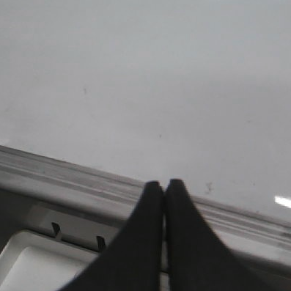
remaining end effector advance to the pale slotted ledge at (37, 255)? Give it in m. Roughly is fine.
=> 0.14 meters
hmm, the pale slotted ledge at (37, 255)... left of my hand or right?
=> Left
